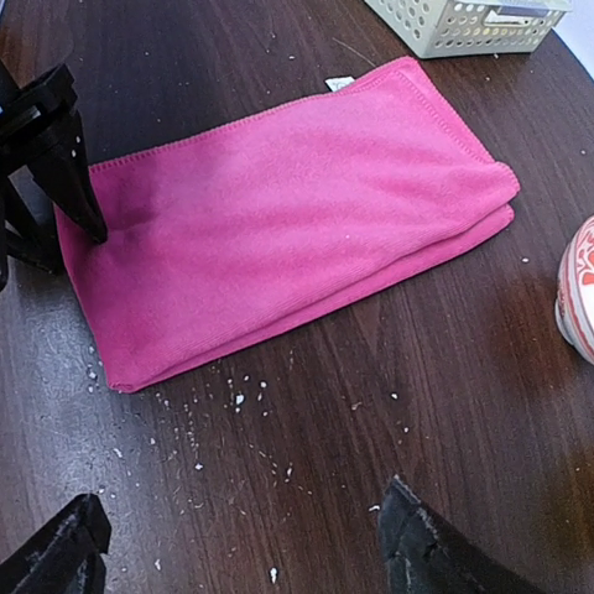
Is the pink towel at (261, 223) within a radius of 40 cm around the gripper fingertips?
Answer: yep
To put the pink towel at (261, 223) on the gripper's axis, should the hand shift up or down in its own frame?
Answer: up
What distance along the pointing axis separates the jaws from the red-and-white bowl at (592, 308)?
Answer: approximately 0.103 m
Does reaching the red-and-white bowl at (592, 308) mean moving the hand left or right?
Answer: right
